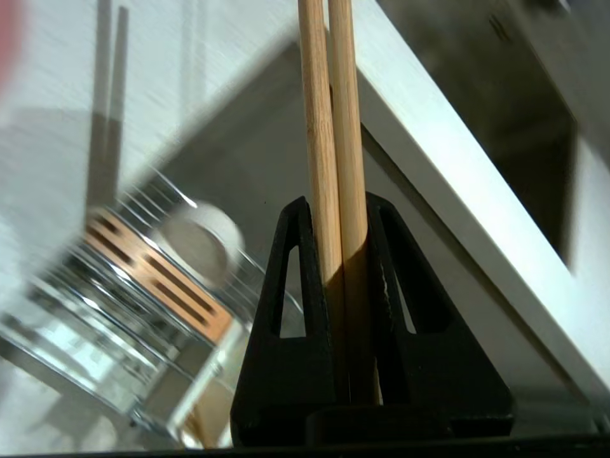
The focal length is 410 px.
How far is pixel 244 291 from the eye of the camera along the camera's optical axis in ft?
1.929

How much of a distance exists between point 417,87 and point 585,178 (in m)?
0.501

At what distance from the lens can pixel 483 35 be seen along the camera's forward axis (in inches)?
33.39

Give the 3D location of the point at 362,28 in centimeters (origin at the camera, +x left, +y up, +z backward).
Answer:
(-5.6, 19.7, -40.9)

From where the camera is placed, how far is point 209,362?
0.550m

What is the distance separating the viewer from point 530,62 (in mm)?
845

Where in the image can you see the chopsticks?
(334, 127)

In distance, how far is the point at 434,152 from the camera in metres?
0.430

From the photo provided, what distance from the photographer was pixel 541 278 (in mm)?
499

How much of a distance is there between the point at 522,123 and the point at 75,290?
93.9 centimetres

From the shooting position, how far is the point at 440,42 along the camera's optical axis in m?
0.884

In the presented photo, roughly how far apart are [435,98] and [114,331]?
1.627ft

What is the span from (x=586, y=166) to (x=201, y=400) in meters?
0.783

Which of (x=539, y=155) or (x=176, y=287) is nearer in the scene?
(x=176, y=287)

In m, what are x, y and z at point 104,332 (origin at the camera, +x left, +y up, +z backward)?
(0.266, -0.136, -0.542)

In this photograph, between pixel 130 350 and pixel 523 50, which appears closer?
pixel 130 350

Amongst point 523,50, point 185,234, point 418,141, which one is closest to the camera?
point 418,141

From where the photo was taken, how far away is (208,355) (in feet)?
1.828
